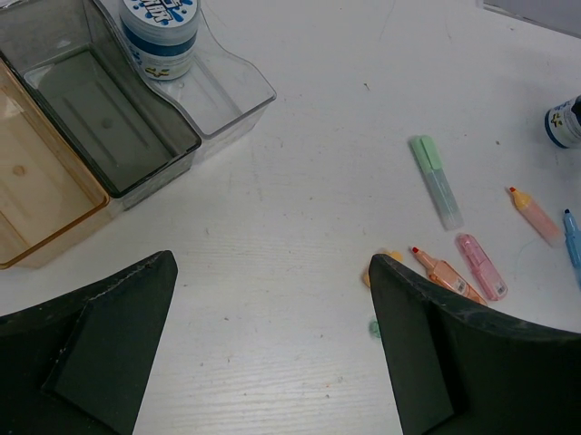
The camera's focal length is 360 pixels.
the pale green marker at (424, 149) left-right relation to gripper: Right.
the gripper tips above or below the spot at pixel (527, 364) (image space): Above.
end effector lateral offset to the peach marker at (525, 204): Right 0.316 metres.
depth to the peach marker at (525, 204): 0.456 metres.
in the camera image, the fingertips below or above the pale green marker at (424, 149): Below.
